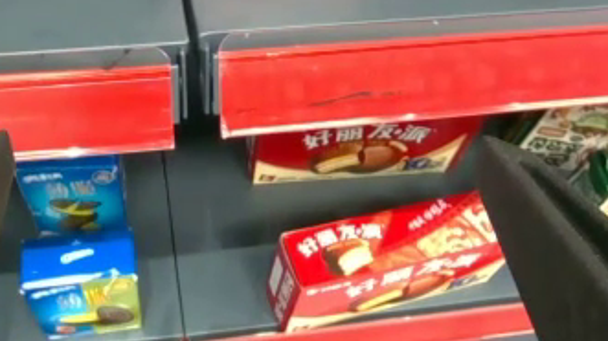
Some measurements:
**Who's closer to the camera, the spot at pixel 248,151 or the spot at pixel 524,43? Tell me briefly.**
Should be the spot at pixel 524,43.

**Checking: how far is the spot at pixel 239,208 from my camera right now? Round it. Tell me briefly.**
Around 73 cm.

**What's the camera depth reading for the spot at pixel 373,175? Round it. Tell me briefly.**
78 cm, roughly.

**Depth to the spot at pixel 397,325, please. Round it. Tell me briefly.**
Around 69 cm.

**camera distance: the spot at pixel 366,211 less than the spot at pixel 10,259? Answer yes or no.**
No

